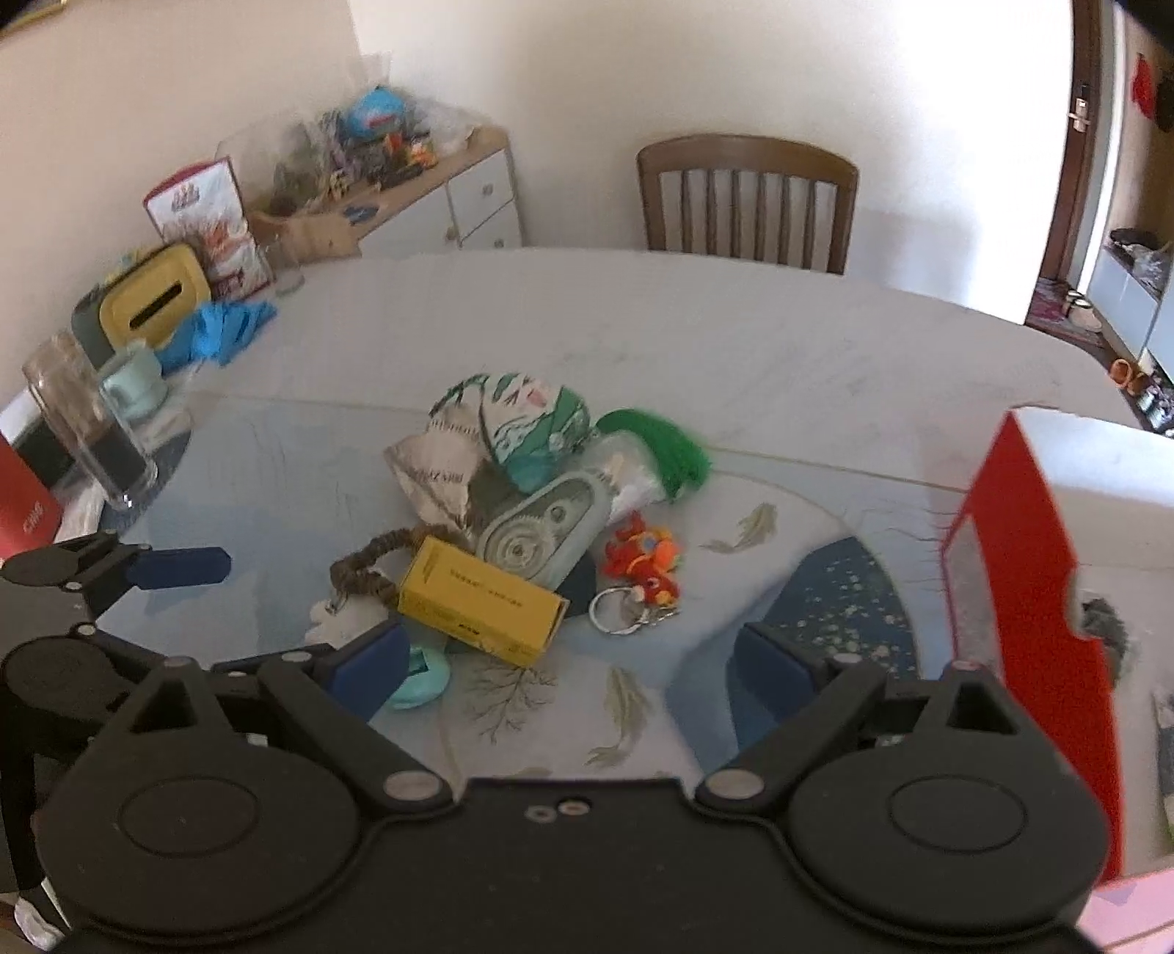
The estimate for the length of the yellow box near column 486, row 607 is 3 inches.
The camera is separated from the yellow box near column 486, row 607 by 9 inches.
